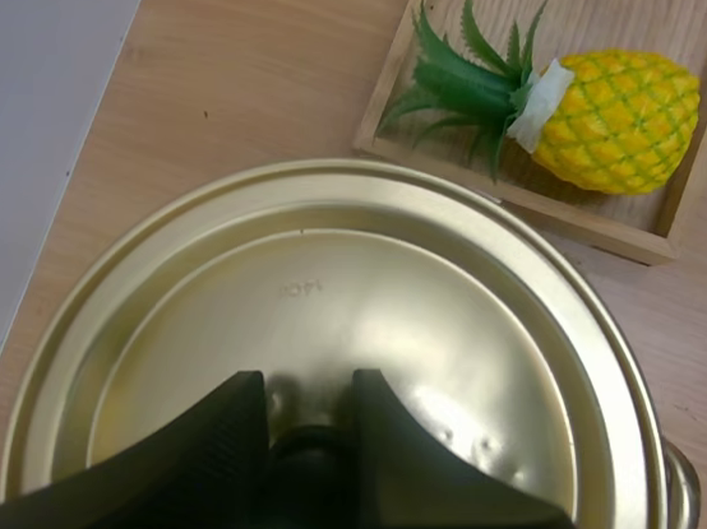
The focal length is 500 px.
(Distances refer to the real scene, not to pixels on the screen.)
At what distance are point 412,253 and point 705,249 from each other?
0.19 metres

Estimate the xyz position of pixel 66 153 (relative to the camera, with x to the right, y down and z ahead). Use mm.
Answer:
(-156, -60, 275)

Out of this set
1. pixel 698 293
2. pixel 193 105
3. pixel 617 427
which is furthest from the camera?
pixel 193 105

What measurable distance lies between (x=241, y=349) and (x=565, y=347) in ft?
0.29

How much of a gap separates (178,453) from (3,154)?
27.5 cm

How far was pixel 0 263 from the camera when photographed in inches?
10.50

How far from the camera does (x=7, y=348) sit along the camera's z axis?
0.27 m

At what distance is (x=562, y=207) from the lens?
0.23 metres

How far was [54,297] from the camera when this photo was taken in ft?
0.89

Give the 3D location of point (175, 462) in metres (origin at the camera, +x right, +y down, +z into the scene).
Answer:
(-0.027, 0.030, 0.076)

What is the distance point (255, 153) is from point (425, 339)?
0.17 m

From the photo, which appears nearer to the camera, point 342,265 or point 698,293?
point 342,265

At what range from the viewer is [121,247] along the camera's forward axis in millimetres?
139

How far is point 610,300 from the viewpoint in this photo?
245 mm

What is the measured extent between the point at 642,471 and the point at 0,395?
0.30 m

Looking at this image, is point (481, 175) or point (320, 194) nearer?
point (320, 194)

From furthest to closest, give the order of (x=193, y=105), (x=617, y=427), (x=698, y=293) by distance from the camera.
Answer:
1. (x=193, y=105)
2. (x=698, y=293)
3. (x=617, y=427)

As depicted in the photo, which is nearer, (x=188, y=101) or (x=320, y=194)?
(x=320, y=194)

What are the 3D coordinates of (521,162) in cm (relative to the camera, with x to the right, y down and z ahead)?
(8.4, -5.1, 24.8)

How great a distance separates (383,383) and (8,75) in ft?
0.97

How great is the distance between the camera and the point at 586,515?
126 mm

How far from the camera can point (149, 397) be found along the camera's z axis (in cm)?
14.0

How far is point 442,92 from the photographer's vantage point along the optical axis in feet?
0.66
